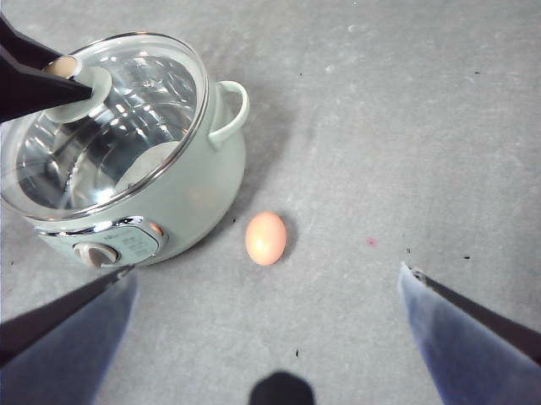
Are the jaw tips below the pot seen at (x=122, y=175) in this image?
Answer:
Yep.
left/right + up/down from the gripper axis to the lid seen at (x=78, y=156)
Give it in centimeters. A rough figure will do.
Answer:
Move the gripper 23 cm left and 4 cm down.
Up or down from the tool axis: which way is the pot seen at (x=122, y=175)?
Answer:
For pointing at the pot seen at (x=122, y=175), the required vertical shift in the end effector's frame is down.
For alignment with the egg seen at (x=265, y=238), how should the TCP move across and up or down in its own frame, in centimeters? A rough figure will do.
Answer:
Shift 1 cm left and 10 cm down.
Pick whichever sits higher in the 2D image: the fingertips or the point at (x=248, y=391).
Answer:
The fingertips are higher in the 2D image.
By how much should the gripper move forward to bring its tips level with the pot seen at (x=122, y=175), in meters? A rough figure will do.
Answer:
Something like 0.36 m.
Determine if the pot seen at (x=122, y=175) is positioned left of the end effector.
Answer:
yep
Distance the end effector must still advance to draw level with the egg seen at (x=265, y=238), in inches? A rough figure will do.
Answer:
Around 9 in forward.
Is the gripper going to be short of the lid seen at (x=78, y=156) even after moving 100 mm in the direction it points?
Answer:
yep
